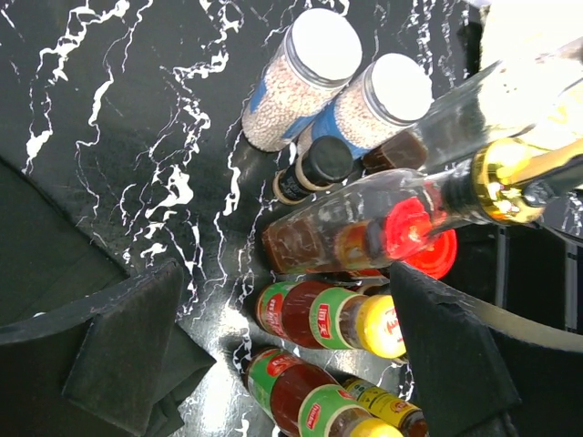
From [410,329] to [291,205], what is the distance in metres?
0.271

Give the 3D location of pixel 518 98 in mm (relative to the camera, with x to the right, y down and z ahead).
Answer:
(169, -92, 262)

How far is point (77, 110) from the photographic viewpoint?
0.324 metres

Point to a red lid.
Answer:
(430, 254)

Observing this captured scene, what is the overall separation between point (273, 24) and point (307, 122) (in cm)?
17.5

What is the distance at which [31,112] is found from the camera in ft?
1.016

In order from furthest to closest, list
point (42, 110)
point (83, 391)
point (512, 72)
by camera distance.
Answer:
point (42, 110)
point (512, 72)
point (83, 391)

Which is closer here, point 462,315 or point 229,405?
point 462,315

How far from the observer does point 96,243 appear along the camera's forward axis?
313 mm

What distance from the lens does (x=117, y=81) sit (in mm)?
341

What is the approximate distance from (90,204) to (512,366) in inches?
13.24

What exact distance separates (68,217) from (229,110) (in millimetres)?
186

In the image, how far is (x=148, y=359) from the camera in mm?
111

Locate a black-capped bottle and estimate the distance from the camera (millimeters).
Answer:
(319, 164), 288 millimeters

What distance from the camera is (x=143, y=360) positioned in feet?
0.350

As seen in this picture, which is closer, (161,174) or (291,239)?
(291,239)

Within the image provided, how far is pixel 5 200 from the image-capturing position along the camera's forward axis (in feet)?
0.891

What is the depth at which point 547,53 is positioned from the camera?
0.248 m

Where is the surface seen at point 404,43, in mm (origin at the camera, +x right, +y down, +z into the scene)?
(155, -249, 491)

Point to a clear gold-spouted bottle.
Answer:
(364, 228)
